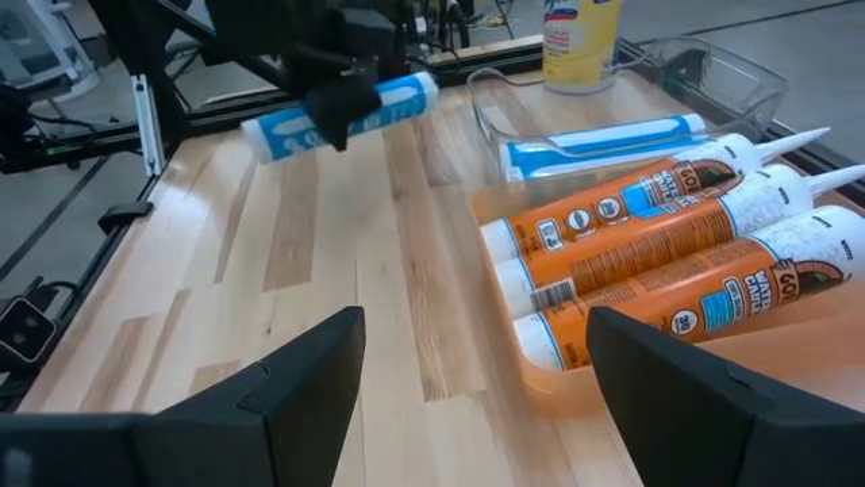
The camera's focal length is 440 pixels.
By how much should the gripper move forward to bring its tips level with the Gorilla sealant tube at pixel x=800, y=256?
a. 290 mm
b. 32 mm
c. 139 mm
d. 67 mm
c

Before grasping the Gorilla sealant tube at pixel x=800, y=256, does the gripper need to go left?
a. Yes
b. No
b

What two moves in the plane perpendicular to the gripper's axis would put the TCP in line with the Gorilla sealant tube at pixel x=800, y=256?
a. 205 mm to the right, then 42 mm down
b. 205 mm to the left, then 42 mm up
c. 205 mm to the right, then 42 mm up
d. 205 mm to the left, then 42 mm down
a

